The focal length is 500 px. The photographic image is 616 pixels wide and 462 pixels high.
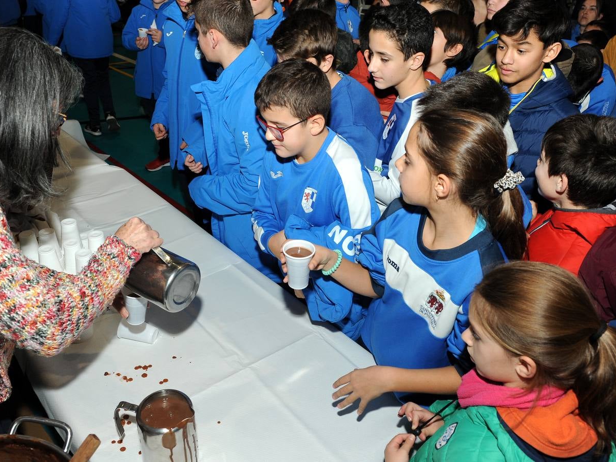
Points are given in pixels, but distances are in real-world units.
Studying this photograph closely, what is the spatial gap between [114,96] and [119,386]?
262 inches

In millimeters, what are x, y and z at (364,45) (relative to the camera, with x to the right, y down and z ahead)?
(395, -1292, 3512)

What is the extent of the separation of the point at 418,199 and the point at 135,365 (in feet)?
3.64

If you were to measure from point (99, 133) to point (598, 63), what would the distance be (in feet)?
17.1

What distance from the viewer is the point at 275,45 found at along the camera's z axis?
2771mm

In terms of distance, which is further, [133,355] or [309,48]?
[309,48]

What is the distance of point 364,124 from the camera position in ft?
8.60

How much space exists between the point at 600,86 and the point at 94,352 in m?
3.41

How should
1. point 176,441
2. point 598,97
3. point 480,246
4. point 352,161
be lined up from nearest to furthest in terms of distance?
point 176,441
point 480,246
point 352,161
point 598,97

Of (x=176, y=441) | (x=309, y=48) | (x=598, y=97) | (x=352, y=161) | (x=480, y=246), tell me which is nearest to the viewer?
(x=176, y=441)

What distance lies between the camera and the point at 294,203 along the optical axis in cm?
218

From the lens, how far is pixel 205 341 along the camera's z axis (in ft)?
6.04

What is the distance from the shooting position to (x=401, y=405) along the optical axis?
1.63 meters

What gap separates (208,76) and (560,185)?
93.9 inches

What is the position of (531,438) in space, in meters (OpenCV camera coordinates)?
(0.51, 0.47, 1.14)

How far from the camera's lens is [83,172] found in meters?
2.99

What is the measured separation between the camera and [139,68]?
16.4 ft

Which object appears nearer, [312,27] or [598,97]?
[312,27]

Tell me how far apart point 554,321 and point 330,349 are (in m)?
0.85

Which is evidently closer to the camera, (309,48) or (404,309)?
(404,309)

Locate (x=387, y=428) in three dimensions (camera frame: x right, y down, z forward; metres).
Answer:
(0.24, 0.60, 1.54)

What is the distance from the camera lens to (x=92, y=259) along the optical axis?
143 cm

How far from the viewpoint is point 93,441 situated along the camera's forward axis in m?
1.13
